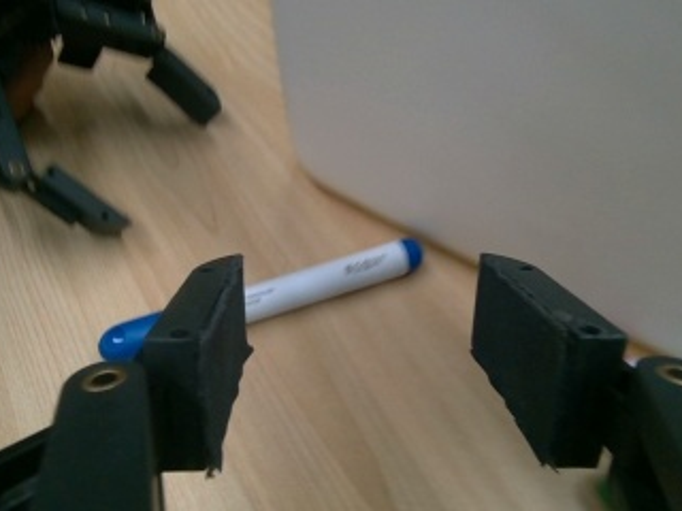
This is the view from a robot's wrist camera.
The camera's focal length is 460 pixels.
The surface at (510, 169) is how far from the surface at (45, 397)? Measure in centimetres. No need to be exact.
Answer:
19
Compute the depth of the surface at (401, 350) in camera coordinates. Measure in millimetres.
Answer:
188
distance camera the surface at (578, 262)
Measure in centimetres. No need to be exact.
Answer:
16
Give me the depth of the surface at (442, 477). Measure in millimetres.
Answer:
163
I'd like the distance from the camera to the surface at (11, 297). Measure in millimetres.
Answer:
196
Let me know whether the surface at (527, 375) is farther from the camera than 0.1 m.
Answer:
Nope.
